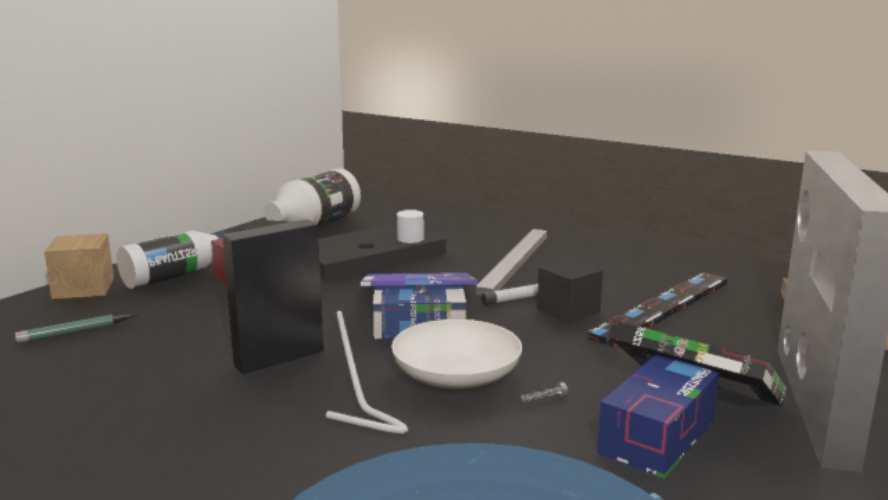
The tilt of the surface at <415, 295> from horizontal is 0 degrees.
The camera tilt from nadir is 72 degrees.
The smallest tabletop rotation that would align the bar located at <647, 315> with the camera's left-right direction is 46 degrees.
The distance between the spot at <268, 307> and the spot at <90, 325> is 21.1 cm.
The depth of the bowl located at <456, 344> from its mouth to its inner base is 2.3 cm.
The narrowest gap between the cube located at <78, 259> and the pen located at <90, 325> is 8.0 cm.
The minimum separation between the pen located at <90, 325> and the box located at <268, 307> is 15.9 cm.
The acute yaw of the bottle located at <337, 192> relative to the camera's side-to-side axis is 57 degrees.
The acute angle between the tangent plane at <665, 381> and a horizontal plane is 0 degrees.
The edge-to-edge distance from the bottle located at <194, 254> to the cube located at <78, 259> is 0.8 cm.
